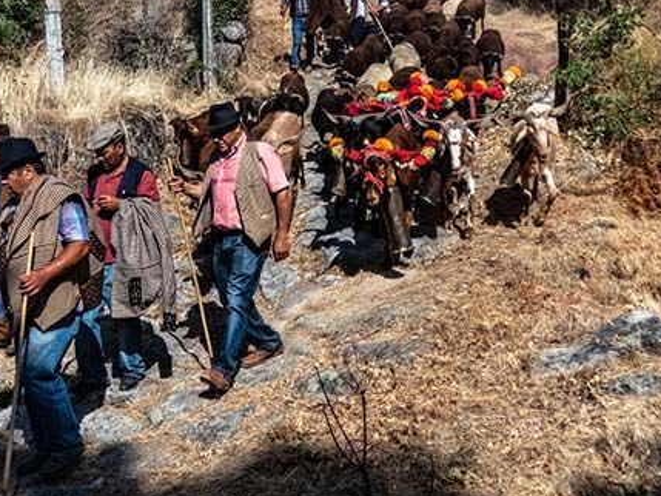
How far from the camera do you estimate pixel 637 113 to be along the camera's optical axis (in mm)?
8959

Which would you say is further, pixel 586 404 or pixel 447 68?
pixel 447 68

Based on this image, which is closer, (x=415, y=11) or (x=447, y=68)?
(x=447, y=68)

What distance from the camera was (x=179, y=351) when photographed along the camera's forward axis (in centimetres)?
720

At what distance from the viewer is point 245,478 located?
505 centimetres

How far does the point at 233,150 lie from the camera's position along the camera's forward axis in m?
5.96

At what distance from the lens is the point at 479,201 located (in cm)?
932

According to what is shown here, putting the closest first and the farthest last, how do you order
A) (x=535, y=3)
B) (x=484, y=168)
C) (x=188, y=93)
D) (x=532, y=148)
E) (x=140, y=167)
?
(x=140, y=167) < (x=532, y=148) < (x=484, y=168) < (x=188, y=93) < (x=535, y=3)

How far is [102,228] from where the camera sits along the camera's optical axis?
6.31 meters

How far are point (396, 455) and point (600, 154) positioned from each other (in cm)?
499

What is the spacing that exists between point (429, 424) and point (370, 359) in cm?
104

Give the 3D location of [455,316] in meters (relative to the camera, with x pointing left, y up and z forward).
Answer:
(-0.85, -0.47, 6.65)

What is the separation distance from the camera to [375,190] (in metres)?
7.72

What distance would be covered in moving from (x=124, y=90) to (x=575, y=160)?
5238 millimetres

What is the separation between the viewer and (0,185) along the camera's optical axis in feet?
21.3

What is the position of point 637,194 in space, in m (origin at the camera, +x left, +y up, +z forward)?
(-2.55, 0.45, 8.19)

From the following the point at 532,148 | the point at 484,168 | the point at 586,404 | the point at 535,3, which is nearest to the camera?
the point at 586,404

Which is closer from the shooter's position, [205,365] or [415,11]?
[205,365]

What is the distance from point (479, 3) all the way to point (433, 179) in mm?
8402

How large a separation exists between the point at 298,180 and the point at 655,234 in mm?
4081

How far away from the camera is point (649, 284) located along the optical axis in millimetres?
6521

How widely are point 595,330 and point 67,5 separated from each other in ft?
40.1

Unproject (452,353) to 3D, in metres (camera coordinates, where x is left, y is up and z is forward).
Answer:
(-0.77, -0.67, 6.14)
